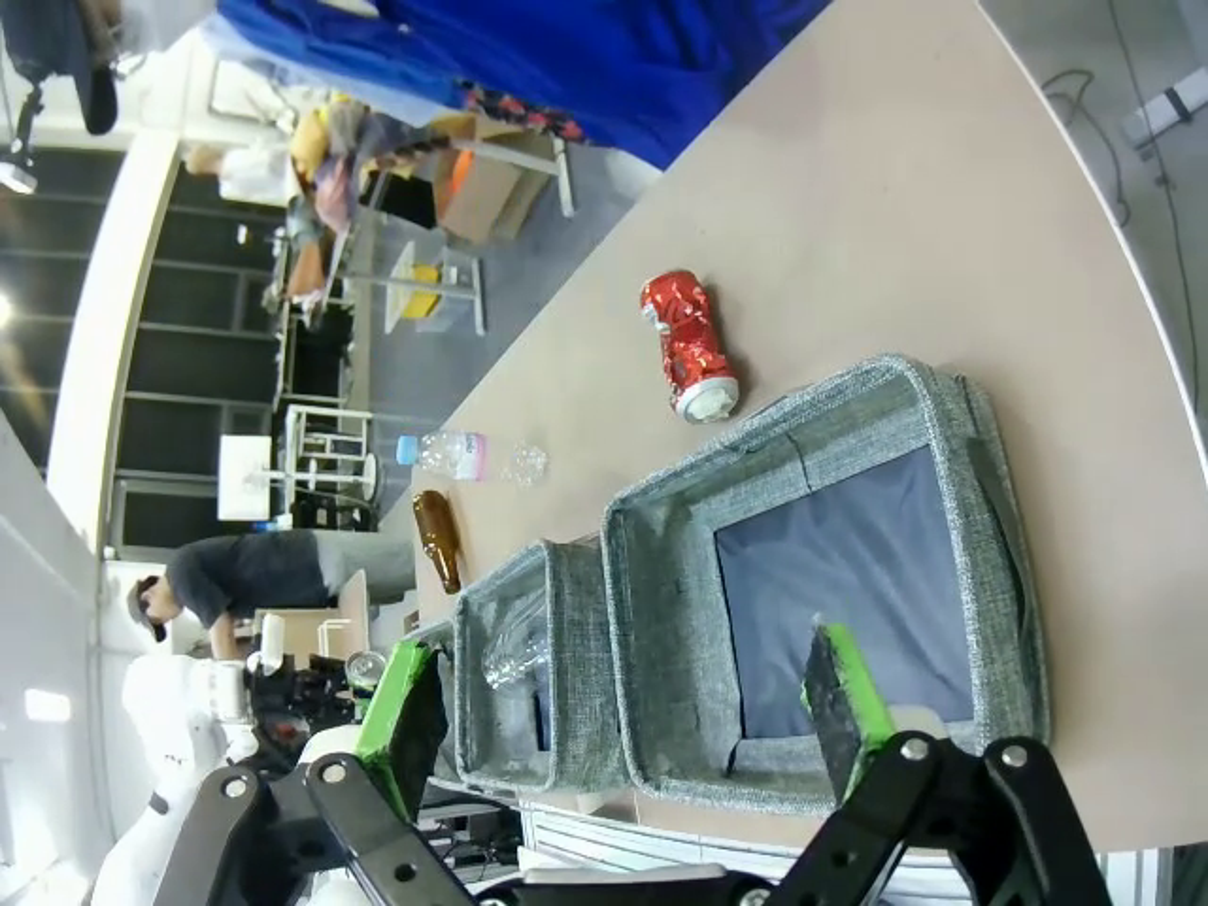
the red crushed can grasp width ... 1.9 inches
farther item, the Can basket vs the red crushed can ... the red crushed can
